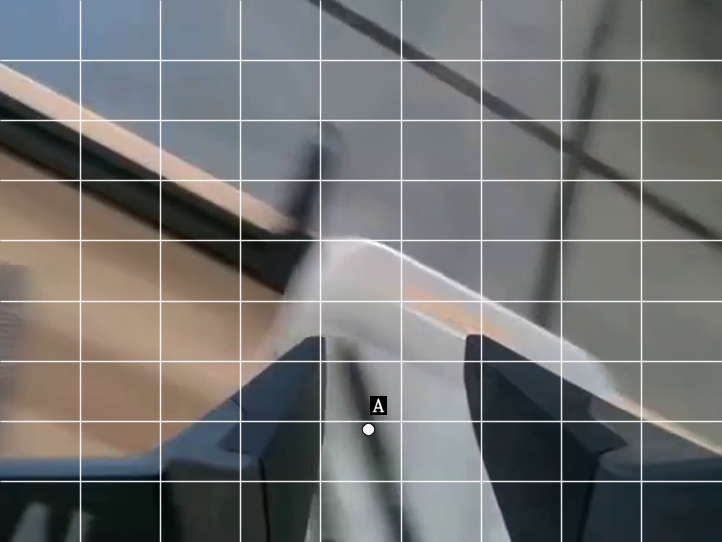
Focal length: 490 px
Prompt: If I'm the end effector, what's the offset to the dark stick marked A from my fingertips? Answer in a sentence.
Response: Relative to the gripper's fingertips, the dark stick marked A is positioned 0.00 m left, 0.10 m down and 0.11 m forward.

